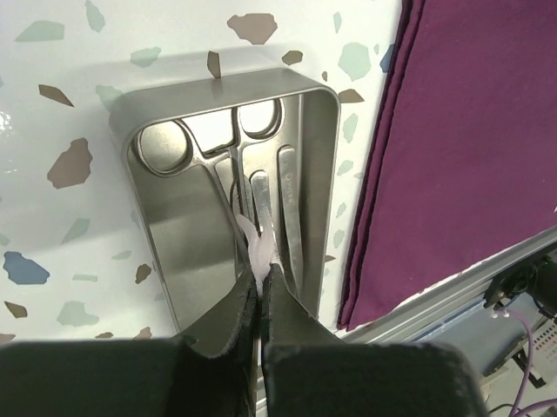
The thin instruments seen at (261, 191) — depth (mm)? Roughly is fine. Tell me briefly. Answer: Close to 181 mm.
Please determine how far apart point (104, 208) and the thin instruments seen at (261, 191) are. In mm, please. Roughly is fine. Tell me briefly. Answer: They're about 75 mm apart.
How far away from the viewer does point (48, 215) sit (mm)? Roughly is fine. Tell me briefly. Answer: Maybe 135 mm.
Looking at this photo, what's the depth of point (104, 208) (mm)? Roughly is fine. Tell me briefly. Answer: 145 mm from the camera.
distance camera point (70, 223)
In mm, please. Roughly is fine. Tell me briefly. Answer: Around 141 mm.
Compared to point (63, 285), how much farther from the lens is point (506, 379) (mm)? Roughly is fine. Tell me briefly. Answer: I'd say 810 mm.
Can you tell if point (315, 199) is more than 100 mm away from the camera? Answer: yes
What is the depth value of point (161, 80) (mm)? Roughly is fine. Tell me briefly. Answer: It's about 129 mm away.
